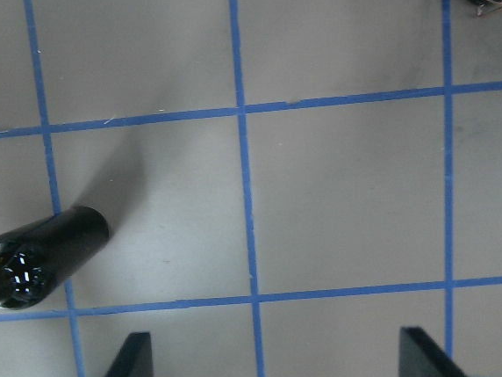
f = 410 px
Is the gripper to the left of the bottle @ (28, 260) in the image? Return a boolean. Answer: False
How far is it, along the gripper's heading, from the fingertips to the bottle @ (28, 260)? Answer: 192 mm
